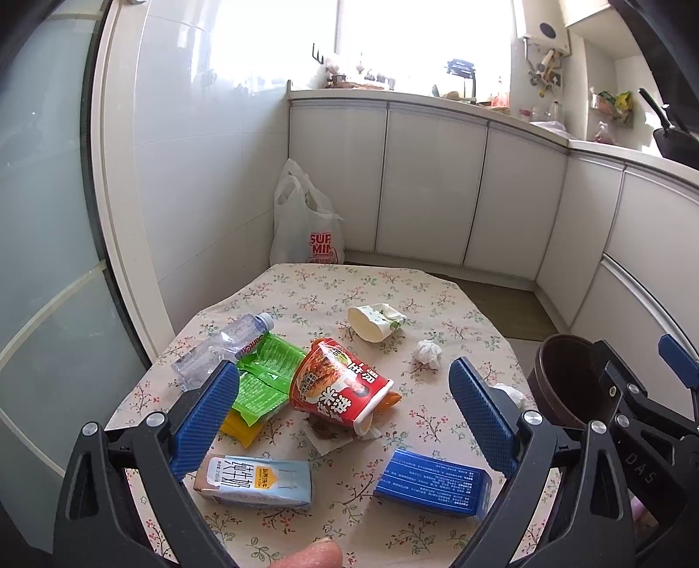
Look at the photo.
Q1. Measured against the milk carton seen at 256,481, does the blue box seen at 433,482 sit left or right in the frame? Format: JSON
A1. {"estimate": "right"}

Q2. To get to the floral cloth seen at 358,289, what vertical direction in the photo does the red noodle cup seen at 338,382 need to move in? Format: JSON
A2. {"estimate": "up"}

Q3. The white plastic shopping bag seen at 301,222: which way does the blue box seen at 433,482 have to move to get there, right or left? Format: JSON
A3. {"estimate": "left"}

